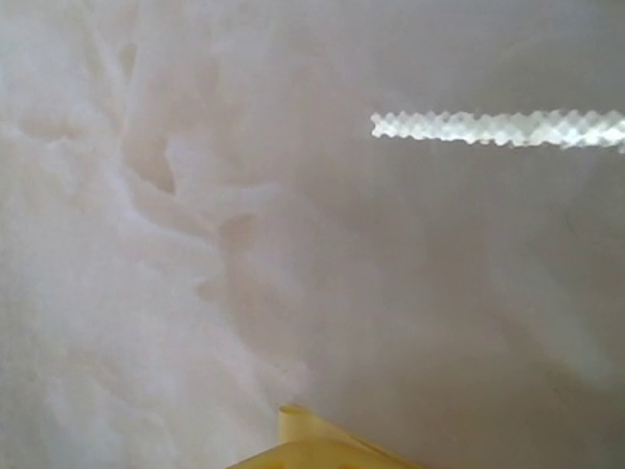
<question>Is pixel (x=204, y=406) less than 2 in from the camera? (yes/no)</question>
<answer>No.</answer>
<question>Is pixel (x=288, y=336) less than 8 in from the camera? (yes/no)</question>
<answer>Yes.</answer>
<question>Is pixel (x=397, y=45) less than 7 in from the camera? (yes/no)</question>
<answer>Yes.</answer>
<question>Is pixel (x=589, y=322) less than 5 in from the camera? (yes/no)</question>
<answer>Yes.</answer>
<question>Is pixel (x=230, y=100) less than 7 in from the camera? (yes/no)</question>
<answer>Yes.</answer>
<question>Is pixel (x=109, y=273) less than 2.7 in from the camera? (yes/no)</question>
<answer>No.</answer>
